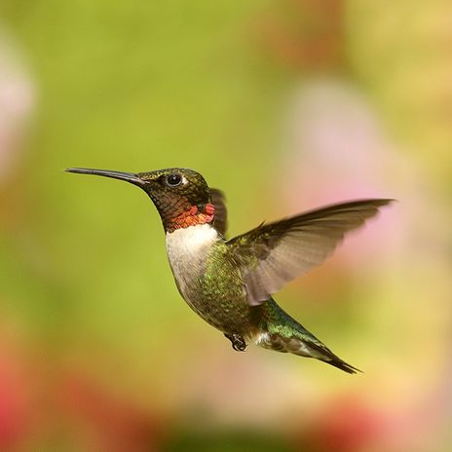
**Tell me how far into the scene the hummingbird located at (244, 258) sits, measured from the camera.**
From the lens, the hummingbird located at (244, 258) is about 34.6 centimeters away.

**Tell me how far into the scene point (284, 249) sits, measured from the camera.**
From the lens, point (284, 249) is about 34.2 centimeters away.

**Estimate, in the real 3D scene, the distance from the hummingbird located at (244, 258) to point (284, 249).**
Straight-line distance, the hummingbird located at (244, 258) to point (284, 249): 0.9 centimeters.

